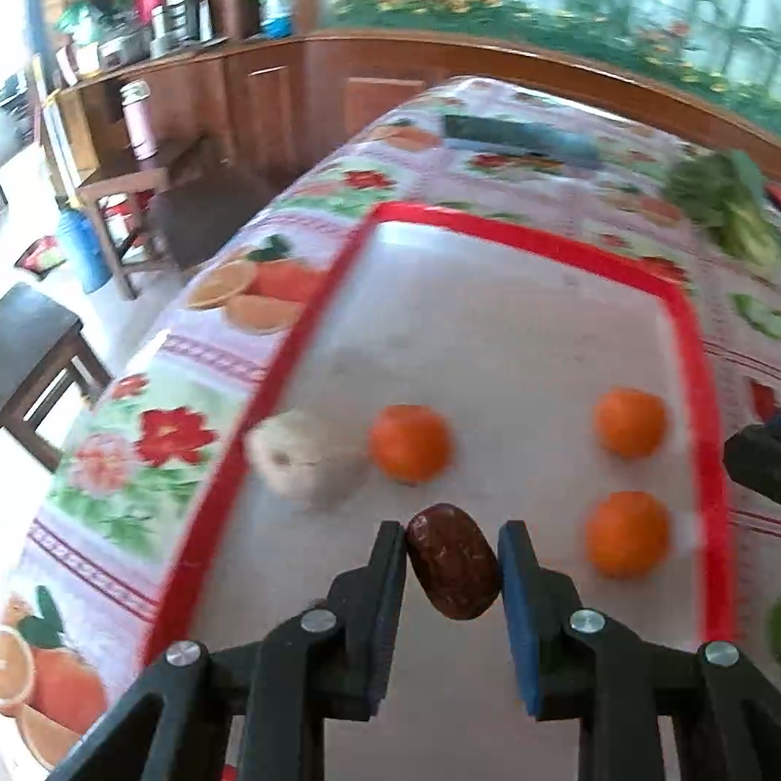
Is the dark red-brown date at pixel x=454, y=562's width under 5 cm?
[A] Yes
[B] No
[A] Yes
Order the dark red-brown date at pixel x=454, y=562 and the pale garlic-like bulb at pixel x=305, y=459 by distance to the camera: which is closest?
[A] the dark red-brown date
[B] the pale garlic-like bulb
[A] the dark red-brown date
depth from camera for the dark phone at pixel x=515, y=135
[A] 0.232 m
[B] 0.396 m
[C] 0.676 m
[B] 0.396 m
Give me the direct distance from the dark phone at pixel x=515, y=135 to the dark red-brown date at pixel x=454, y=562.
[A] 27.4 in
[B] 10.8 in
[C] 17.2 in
[C] 17.2 in
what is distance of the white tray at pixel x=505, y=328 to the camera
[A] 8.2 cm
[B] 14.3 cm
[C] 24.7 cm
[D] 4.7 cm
[C] 24.7 cm
